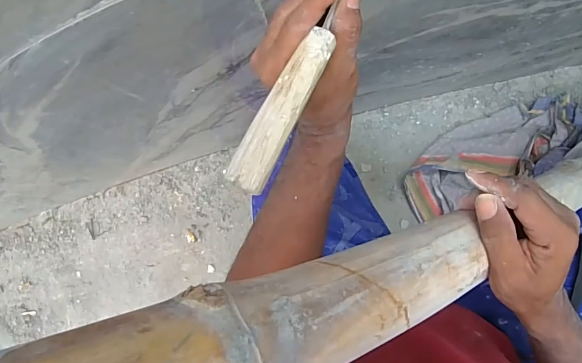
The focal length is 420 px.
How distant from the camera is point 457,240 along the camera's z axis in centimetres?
25.9

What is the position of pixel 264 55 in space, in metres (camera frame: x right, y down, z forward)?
(-0.021, -0.094, 0.305)

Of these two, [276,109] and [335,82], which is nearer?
[276,109]

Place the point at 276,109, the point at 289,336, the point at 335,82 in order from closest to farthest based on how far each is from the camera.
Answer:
the point at 289,336 → the point at 276,109 → the point at 335,82

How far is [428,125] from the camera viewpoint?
2.821 ft

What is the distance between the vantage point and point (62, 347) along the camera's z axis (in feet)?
0.439

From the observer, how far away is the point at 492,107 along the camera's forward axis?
2.776ft

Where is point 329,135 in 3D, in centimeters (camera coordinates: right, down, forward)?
(3.1, -3.8, 34.6)

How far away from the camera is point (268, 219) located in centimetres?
38.0

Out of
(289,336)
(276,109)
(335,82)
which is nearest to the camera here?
(289,336)

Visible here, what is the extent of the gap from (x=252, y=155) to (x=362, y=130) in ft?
2.121

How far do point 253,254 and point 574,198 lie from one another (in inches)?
14.21

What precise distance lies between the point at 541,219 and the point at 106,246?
93.0 centimetres

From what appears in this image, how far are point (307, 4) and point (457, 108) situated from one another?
26.81 inches

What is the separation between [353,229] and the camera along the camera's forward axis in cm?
62.1

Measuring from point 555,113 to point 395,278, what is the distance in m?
0.784

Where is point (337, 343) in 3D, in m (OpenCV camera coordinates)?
(0.021, 0.076, 0.188)

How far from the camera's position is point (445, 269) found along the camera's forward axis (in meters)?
0.241

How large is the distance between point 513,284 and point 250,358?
201mm

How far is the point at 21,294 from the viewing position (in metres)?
0.959

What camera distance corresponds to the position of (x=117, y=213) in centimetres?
93.4

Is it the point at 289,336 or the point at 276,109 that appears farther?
the point at 276,109
